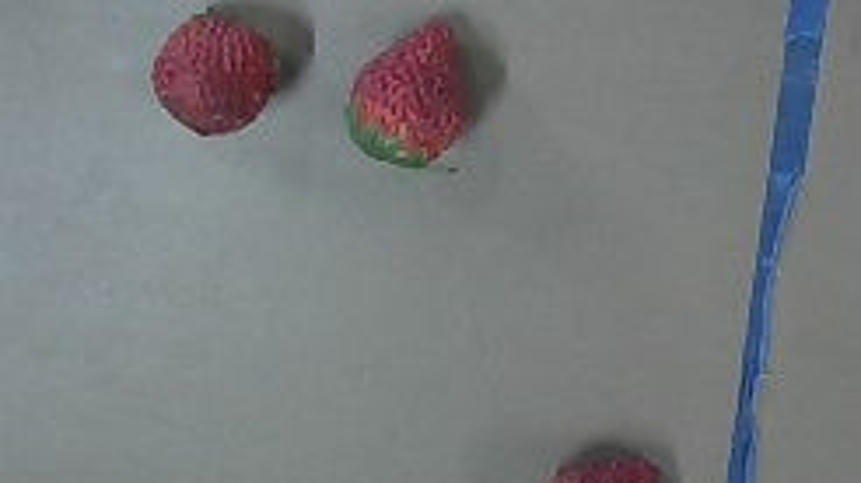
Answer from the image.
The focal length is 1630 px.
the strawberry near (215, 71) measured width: 2.9 cm
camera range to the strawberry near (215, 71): 41.3 cm
